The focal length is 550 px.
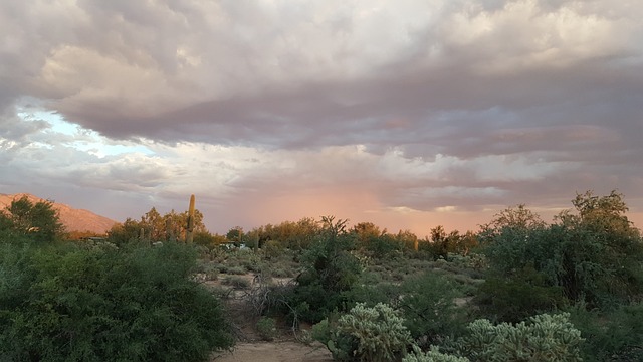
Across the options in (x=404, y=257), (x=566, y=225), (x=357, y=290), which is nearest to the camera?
(x=357, y=290)

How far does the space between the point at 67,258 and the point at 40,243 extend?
43.7 ft

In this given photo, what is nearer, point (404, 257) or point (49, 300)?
point (49, 300)

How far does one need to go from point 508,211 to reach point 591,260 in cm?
665

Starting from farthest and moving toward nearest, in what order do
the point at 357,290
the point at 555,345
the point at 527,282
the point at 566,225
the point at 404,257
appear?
the point at 404,257, the point at 566,225, the point at 527,282, the point at 357,290, the point at 555,345

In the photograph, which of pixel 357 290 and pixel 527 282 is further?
pixel 527 282

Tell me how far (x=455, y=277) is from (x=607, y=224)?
7150 mm

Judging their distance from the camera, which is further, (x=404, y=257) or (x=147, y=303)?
(x=404, y=257)

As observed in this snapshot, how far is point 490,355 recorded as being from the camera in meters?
8.59

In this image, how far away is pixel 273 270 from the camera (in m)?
23.7

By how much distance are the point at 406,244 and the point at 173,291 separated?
119 feet

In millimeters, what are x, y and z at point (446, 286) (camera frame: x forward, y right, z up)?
(11133, 2520, -2115)

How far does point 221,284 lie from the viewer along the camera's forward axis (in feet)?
63.7

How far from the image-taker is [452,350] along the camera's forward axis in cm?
942

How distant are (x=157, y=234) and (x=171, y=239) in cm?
3244

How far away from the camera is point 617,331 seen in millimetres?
9883

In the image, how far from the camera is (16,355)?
944cm

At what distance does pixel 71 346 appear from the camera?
940 cm

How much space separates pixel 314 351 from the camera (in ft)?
39.0

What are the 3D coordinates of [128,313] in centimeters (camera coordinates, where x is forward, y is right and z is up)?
(995, -348, -238)

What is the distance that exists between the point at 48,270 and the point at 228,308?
5688mm

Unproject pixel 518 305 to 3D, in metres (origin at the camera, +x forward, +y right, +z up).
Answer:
(12.60, 4.50, -2.83)

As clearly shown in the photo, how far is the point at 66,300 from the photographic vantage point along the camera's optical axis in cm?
952
